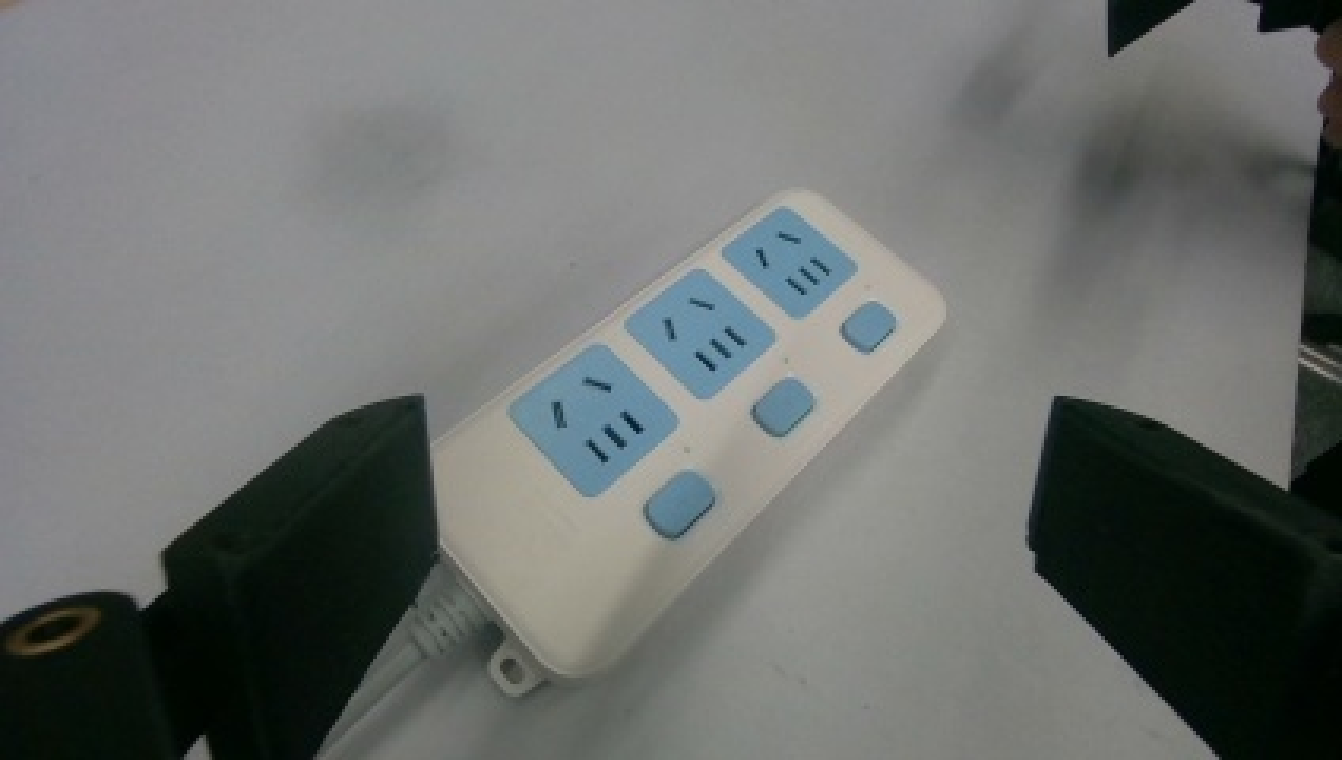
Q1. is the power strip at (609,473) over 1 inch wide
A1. yes

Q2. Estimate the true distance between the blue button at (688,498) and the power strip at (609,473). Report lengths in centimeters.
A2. 2.1 centimeters

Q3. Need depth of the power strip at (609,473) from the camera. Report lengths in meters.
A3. It's 0.179 meters away.

